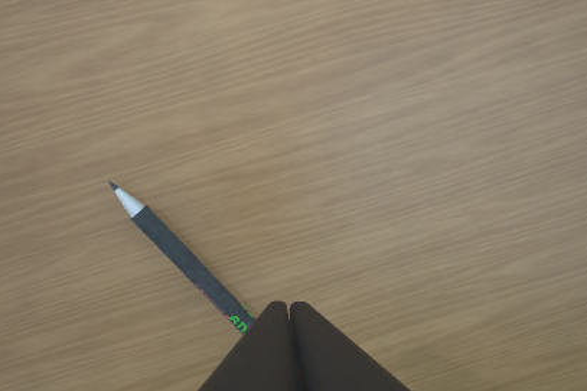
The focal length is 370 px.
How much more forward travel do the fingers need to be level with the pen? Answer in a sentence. Ignoring sideways offset, the pen is ahead of the fingertips along the gripper's pointing direction by 4.0 cm.
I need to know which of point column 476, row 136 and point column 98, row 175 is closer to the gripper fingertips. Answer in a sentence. From the fingertips, the nearer of point column 476, row 136 and point column 98, row 175 is point column 98, row 175.
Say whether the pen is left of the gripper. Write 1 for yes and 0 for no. 1
